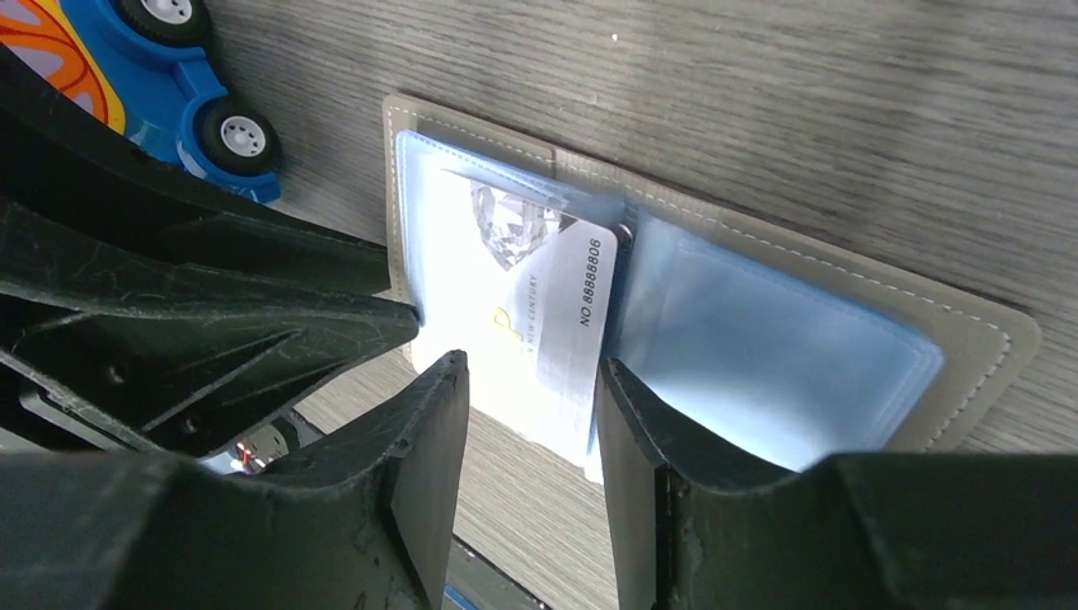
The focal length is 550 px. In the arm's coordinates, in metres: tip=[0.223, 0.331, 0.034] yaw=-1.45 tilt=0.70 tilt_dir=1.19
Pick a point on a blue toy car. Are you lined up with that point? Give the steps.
Blue toy car: pixel (113, 50)
Spot straight below the gripper: (553, 350)
Offset right in the picture ≈ -0.162 m
Offset up in the picture ≈ 0.069 m
Picture right, in the arm's axes = (cos(yaw), sin(yaw)) = (cos(-1.45), sin(-1.45)) = (0.121, -0.993)
Picture up, in the arm's axes = (-sin(yaw), cos(yaw)) = (0.993, 0.121)
Move = offset right * picture right + offset up * picture up = -0.162 * (0.121, -0.993) + 0.069 * (0.993, 0.121) = (0.049, 0.169) m
Target = tip + move = (0.223, 0.331) + (0.049, 0.169) = (0.272, 0.500) m
Distance to move = sqrt(0.049^2 + 0.169^2) = 0.176 m
Lined up (within 0.02 m)? 0.176 >= 0.02, so no
